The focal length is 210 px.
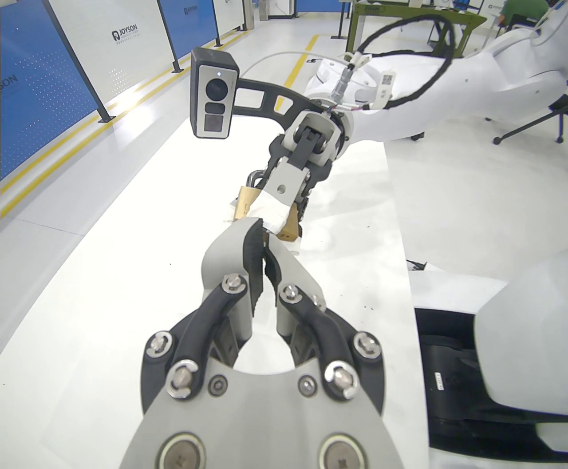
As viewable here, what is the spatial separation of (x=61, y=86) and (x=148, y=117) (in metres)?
0.713

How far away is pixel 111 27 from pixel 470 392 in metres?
3.455

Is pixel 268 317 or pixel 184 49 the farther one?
pixel 184 49

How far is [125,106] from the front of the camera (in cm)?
224.2

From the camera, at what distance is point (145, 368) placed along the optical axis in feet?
0.212

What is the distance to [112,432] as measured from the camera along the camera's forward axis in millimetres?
224

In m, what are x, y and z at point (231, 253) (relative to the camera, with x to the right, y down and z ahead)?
(-0.018, 0.008, 0.101)

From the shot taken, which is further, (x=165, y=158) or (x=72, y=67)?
(x=72, y=67)

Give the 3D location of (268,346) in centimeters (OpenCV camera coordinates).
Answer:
(0.0, 14.4, 27.6)

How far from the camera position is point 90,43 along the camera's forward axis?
1.714 metres

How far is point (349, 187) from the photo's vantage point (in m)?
0.448

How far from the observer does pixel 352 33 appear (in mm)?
1237

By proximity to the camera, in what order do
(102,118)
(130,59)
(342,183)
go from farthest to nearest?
(130,59) > (102,118) > (342,183)

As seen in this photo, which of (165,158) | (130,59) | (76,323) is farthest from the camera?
(130,59)

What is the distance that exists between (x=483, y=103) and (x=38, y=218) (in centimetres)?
209.5

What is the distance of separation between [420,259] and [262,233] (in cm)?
120.6

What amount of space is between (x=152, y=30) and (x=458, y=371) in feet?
12.391

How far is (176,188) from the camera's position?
47.2 cm

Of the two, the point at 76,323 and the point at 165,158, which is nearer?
the point at 76,323

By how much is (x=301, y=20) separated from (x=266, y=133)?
583.9 cm

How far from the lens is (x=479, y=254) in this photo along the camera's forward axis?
1047mm

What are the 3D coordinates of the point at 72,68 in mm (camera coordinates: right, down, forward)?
(-1697, -1455, 1635)

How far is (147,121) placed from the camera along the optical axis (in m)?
2.015
